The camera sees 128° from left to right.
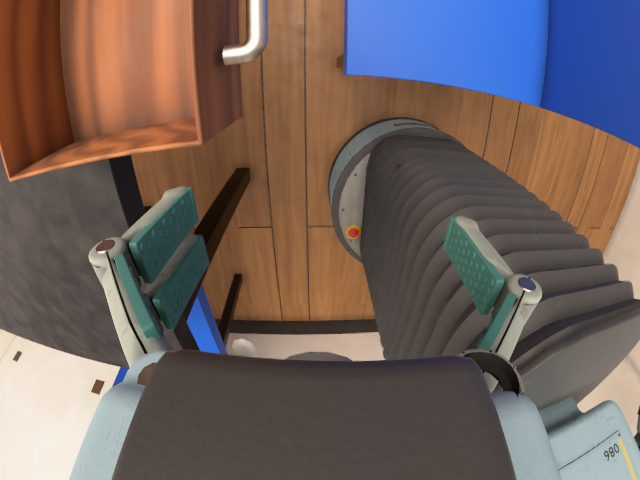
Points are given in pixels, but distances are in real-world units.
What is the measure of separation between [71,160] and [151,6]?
0.13m

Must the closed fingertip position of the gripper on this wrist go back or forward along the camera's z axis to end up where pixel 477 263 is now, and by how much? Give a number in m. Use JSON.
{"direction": "back", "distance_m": 0.032}

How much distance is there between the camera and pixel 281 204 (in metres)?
1.08

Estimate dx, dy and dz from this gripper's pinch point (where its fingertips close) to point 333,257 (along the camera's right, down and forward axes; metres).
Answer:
(0.056, 0.080, 1.095)

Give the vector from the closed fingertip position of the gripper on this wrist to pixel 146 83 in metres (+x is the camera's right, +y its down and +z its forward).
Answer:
(-0.140, -0.120, 0.042)

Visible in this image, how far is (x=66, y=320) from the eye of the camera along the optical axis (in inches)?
13.57

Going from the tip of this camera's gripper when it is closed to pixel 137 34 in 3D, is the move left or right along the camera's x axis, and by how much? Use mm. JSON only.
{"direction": "left", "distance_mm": 145}

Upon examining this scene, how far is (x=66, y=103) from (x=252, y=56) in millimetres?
206

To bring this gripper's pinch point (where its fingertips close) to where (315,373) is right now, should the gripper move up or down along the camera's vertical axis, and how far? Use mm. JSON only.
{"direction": "down", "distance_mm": 16}

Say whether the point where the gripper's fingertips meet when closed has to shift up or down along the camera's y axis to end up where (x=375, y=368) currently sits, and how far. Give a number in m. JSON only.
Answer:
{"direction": "down", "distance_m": 0.016}

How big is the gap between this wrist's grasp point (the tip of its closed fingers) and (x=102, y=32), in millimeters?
247

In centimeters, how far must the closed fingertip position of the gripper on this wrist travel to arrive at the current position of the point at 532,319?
21.7

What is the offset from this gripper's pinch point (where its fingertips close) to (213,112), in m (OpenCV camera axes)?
(-0.058, -0.063, 0.002)

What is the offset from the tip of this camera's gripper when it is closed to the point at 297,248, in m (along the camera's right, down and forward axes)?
(-0.096, 0.041, 1.064)

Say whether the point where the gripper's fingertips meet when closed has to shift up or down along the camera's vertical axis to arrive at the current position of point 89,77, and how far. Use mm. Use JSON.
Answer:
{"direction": "up", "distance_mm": 136}

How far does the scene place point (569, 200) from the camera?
1.08 meters

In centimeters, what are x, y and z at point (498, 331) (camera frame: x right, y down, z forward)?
(5.1, 2.6, 6.8)

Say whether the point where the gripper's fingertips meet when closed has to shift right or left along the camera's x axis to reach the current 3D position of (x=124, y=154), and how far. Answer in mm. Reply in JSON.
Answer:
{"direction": "left", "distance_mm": 106}

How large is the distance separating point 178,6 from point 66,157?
0.14 m

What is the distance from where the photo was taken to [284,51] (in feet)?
2.55
